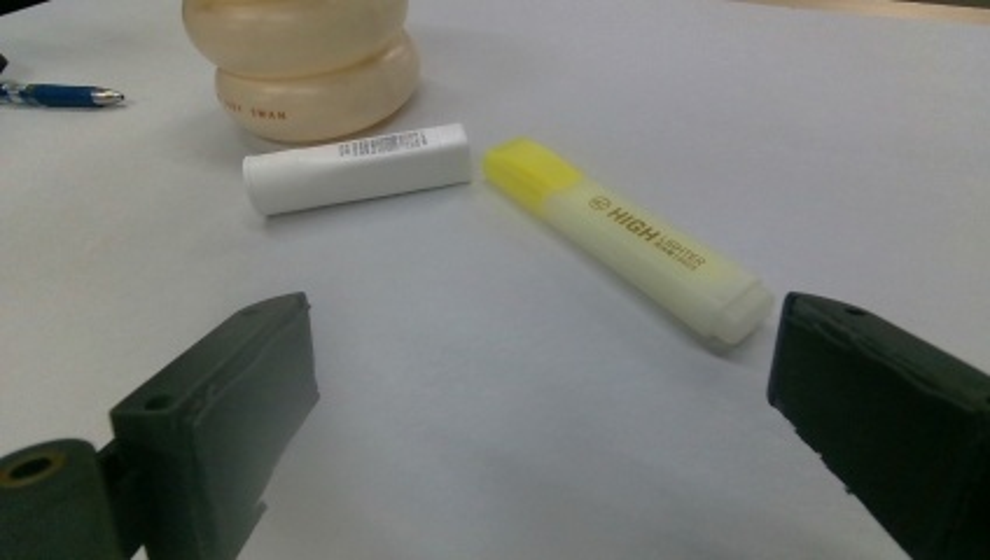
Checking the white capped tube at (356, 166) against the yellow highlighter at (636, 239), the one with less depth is the yellow highlighter.
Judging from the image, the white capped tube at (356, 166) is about 0.086 m long.
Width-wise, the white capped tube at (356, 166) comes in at 0.023 m.
